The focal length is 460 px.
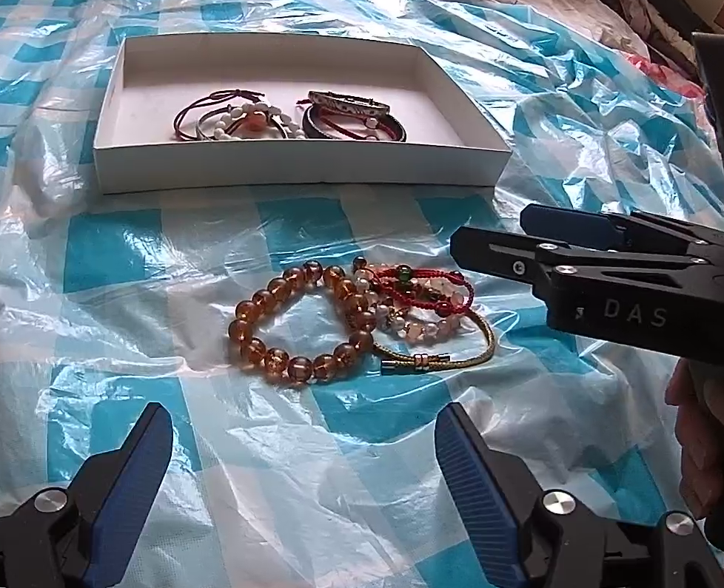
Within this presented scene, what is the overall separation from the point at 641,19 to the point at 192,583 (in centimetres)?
154.9

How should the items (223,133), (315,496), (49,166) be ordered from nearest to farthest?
1. (315,496)
2. (49,166)
3. (223,133)

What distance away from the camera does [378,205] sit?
0.984ft

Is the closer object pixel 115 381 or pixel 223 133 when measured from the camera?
pixel 115 381

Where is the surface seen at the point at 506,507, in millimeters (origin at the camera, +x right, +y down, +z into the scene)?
(29, 41, 79)

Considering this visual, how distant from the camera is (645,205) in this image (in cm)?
39.9

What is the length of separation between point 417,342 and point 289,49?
0.994ft

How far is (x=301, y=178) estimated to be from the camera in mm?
287

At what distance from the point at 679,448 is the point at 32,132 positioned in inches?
18.64

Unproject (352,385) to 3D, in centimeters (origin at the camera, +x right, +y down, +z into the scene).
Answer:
(-0.4, 4.2, 20.6)

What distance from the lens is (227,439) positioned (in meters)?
0.16

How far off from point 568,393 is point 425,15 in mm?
661

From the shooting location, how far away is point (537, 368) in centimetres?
21.7

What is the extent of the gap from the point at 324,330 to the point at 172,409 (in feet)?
0.28

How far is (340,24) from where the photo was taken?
0.52 meters

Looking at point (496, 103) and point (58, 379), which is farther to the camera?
point (496, 103)

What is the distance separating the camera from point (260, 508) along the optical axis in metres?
0.14

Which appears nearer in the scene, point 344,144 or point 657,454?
point 657,454

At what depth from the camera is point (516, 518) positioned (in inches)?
2.98

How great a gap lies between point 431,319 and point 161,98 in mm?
271

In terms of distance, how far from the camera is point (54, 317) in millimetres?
178

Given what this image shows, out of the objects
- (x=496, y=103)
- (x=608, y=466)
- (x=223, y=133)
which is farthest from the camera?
(x=496, y=103)

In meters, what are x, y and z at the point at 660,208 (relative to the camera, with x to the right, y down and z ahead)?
(0.317, -0.088, 0.400)
